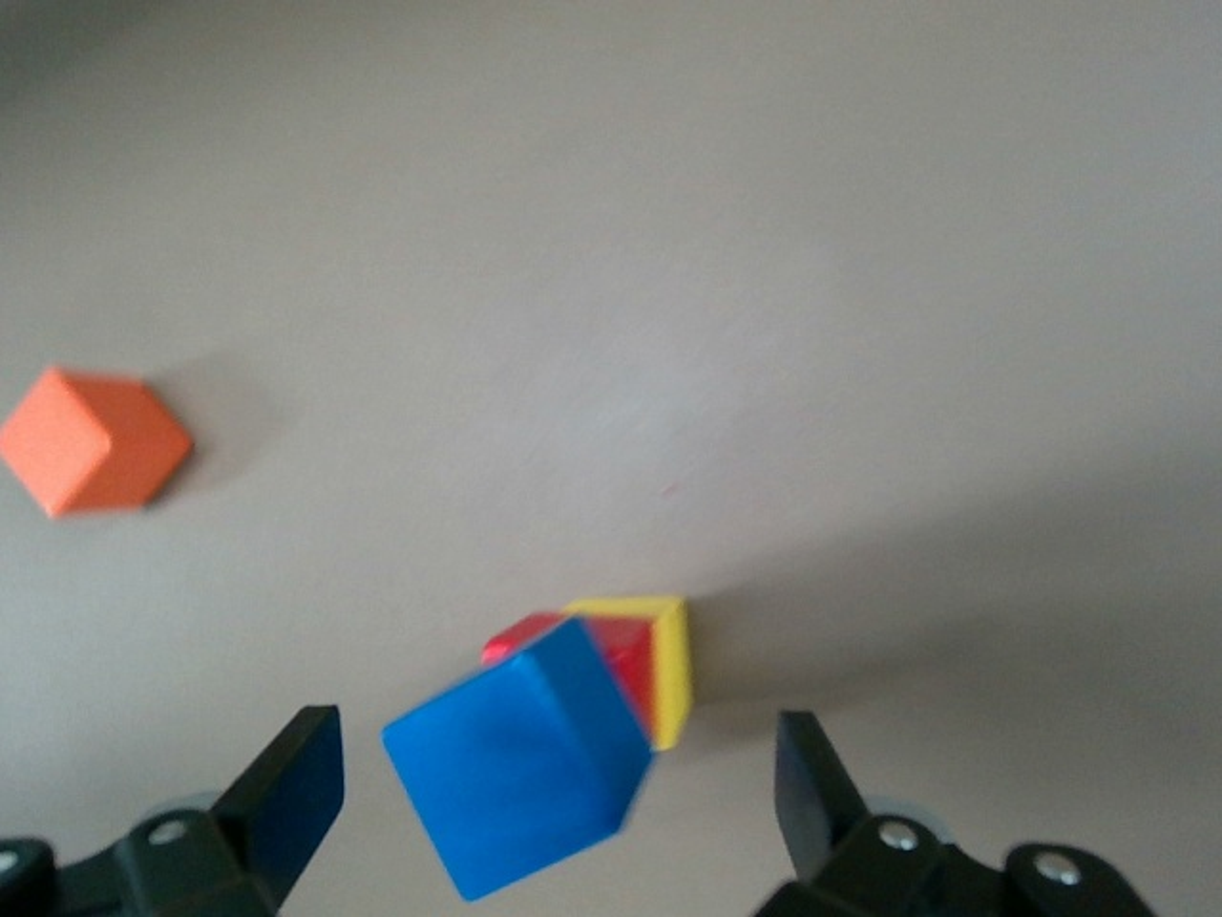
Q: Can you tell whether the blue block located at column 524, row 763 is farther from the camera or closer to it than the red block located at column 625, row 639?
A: closer
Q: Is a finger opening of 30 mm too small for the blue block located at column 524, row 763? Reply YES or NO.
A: YES
